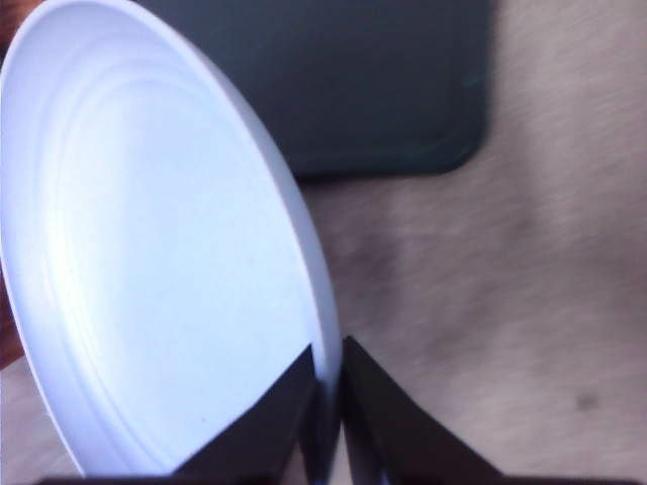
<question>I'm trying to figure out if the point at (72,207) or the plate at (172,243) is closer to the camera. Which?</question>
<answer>The plate at (172,243)</answer>
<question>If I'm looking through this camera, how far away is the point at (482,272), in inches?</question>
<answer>Around 7.4 inches</answer>
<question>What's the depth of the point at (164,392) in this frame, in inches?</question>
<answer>Around 7.5 inches</answer>
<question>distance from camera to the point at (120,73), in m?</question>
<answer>Around 0.151 meters</answer>
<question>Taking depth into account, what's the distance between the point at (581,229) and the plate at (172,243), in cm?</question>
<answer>Around 15.3 centimeters</answer>
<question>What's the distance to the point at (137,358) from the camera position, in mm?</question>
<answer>Around 200 millimeters</answer>
